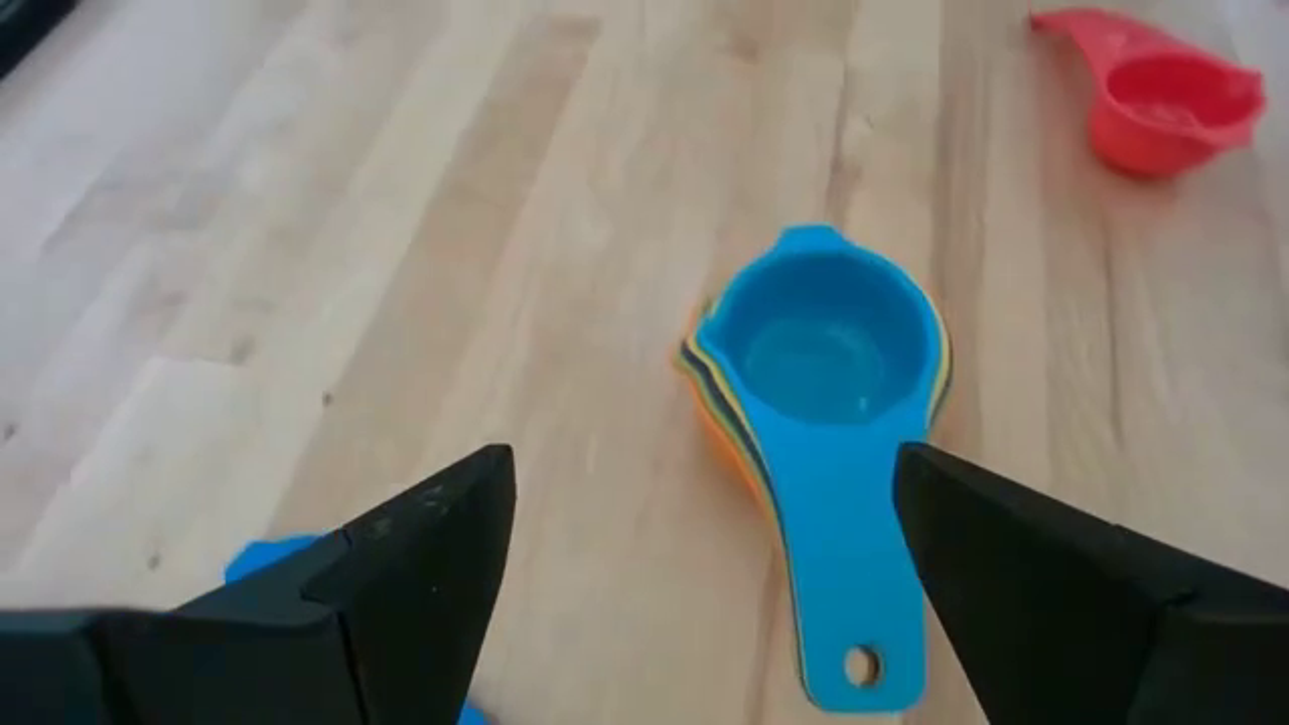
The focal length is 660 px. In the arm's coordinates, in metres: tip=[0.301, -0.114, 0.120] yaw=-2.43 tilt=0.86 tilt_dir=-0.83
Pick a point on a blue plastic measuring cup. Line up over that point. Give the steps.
Blue plastic measuring cup: at (820, 333)
Where the gripper would land: (693, 607)
Offset right in the image ≈ 0.044 m
Offset up in the image ≈ 0.078 m
Image right, in the arm's axes = (cos(yaw), sin(yaw)) = (cos(-2.43), sin(-2.43)) = (-0.757, -0.653)
Image up, in the arm's axes = (-sin(yaw), cos(yaw)) = (0.653, -0.757)
Move = offset right × image right + offset up × image up = 0.044 × (-0.757, -0.653) + 0.078 × (0.653, -0.757) = (0.018, -0.088) m
Goal = tip + move = (0.301, -0.114) + (0.018, -0.088) = (0.319, -0.202) m
Distance to move = √(0.018² + (-0.088)²) = 0.090 m
Lined up before the move (within 0.02 m)? 0.090 ≥ 0.02, so no
